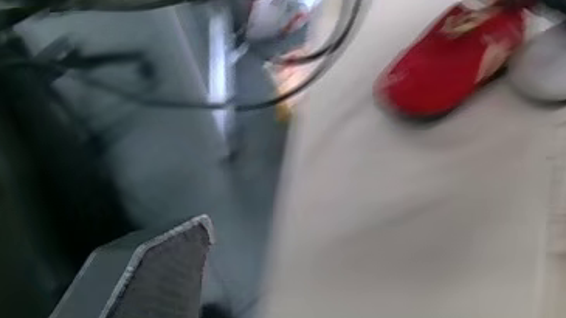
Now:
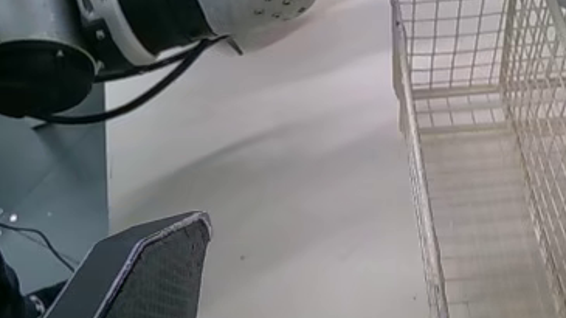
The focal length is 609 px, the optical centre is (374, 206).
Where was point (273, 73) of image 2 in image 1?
[433, 168]
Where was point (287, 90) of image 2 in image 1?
[442, 186]
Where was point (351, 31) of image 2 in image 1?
[513, 141]
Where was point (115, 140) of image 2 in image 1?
[285, 201]
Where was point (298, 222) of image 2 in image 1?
[425, 313]
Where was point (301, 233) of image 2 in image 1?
out of view
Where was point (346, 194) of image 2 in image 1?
[475, 297]
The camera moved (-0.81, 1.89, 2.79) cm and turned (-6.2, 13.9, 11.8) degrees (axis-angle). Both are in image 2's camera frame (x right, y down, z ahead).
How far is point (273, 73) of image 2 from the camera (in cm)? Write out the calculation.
Match in image 1: (433, 168)
Lens distortion: small
Corrected for the turn = (433, 168) rotated by (6.2, -13.9, -11.8) degrees = (269, 105)
Disparity in y = 105 - 73 = 32 px
Pixels from centre = 105 - 206 = -101 px
Depth = (focal length × move down - pixels from centre × move ahead) / disparity = (609 × 1.89 - (-101) × 2.79) / 32 = (1151.01 - (-281.79)) / 32 = 1432.8 / 32 = 44.8 cm
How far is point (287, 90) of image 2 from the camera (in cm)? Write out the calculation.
Match in image 1: (442, 186)
Lens distortion: small
Corrected for the turn = (442, 186) rotated by (6.2, -13.9, -11.8) degrees = (282, 121)
Disparity in y = 121 - 90 = 31 px
Pixels from centre = 121 - 206 = -85 px
Depth = (focal length × move down - pixels from centre × move ahead) / disparity = (609 × 1.89 - (-85) × 2.79) / 31 = (1151.01 - (-237.15)) / 31 = 1388.16 / 31 = 44.8 cm
